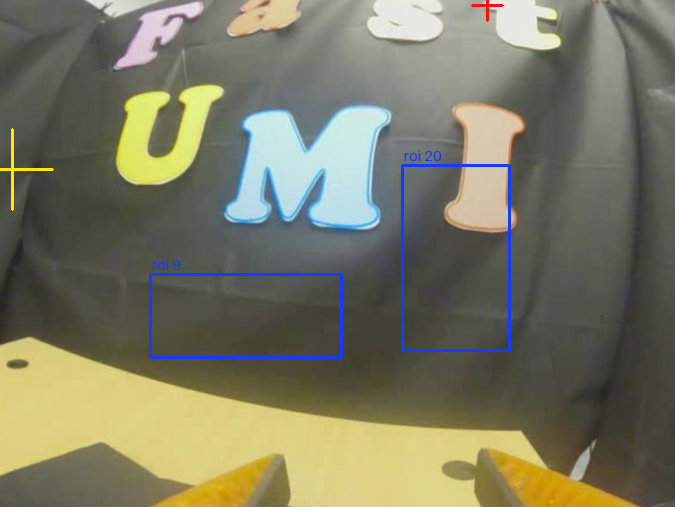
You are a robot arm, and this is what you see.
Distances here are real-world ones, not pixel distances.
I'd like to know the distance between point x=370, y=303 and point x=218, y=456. Roughly 45.9 centimetres.
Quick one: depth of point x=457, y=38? Close to 79.5 centimetres.
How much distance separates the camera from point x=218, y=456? The camera is 44.4 centimetres from point x=218, y=456.
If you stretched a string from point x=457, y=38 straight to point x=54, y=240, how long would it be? About 134.5 centimetres apart.
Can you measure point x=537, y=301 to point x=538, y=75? Just about 61.3 centimetres.
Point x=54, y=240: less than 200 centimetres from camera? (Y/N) Y.
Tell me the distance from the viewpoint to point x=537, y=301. That's 72.3 centimetres.
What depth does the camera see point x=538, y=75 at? Looks like 74.8 centimetres.
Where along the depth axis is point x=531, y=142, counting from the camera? Estimated at 74.8 centimetres.
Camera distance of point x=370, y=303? 78.5 centimetres from the camera.
